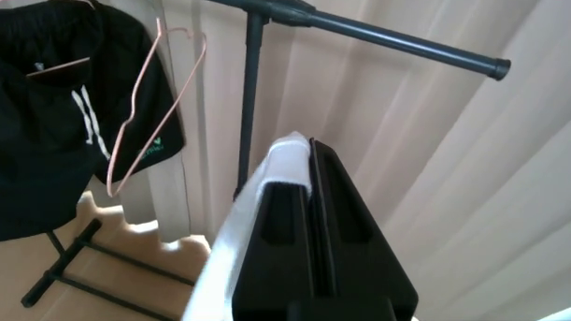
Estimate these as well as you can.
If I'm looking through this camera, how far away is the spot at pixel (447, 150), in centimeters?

Roughly 72.7 cm from the viewpoint.

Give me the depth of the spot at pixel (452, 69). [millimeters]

621 mm from the camera.

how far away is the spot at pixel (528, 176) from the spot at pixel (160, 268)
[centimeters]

Around 134.1 cm, point to point.

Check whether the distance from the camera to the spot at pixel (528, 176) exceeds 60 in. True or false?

false

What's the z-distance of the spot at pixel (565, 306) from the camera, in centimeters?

Maybe 95.9 cm.

